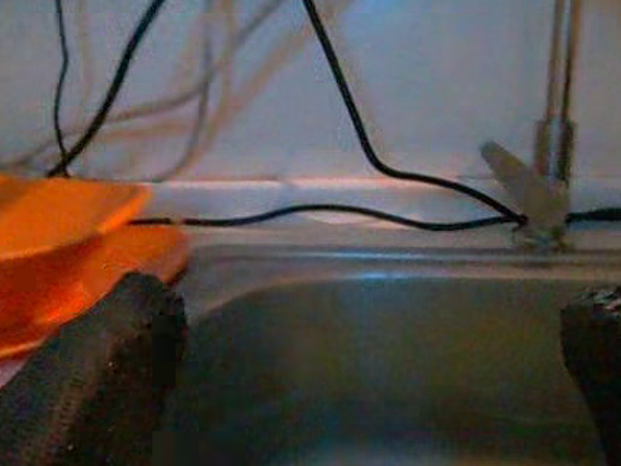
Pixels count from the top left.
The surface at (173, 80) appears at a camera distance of 0.462 m.
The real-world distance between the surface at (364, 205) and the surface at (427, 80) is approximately 0.107 m.
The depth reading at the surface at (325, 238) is 0.449 m.
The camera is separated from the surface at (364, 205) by 0.468 m.
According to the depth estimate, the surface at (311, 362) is 0.400 m from the camera.
